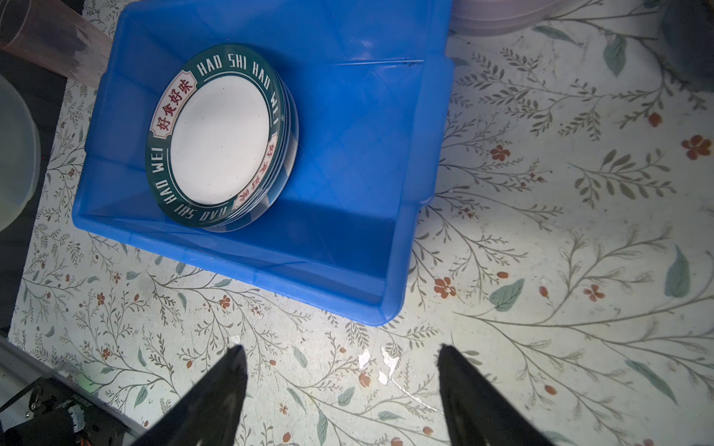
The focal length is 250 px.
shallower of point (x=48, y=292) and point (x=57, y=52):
point (x=57, y=52)
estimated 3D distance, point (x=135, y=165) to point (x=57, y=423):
13.8 inches
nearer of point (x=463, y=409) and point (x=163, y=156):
point (x=463, y=409)
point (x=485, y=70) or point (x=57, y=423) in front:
point (x=485, y=70)
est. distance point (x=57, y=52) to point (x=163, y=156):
6.8 inches
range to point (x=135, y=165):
12.5 inches
